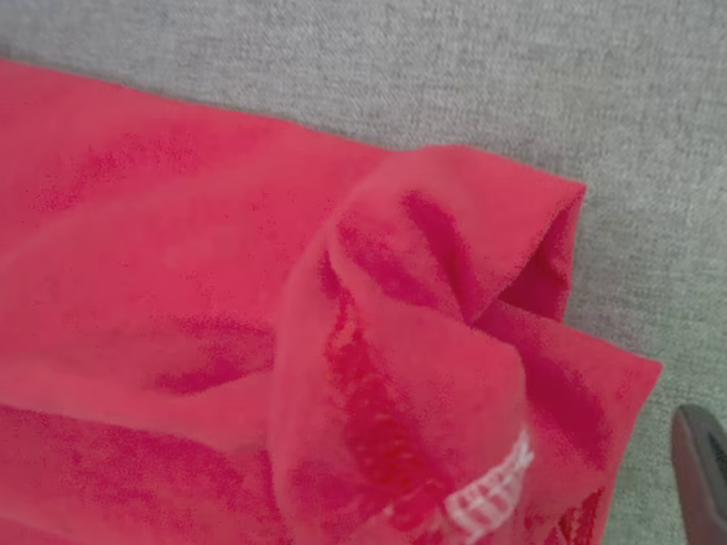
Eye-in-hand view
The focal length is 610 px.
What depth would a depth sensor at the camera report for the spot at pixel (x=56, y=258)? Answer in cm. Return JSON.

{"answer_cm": 15.8}

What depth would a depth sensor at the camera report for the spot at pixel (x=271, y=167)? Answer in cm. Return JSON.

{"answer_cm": 14.1}

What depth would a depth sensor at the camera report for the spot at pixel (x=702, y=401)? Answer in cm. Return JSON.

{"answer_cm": 11.2}

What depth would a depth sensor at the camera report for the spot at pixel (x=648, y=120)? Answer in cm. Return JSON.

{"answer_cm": 12.0}

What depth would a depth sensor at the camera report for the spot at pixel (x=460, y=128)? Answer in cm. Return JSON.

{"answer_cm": 13.5}

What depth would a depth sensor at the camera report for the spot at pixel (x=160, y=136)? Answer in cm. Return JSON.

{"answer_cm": 15.2}

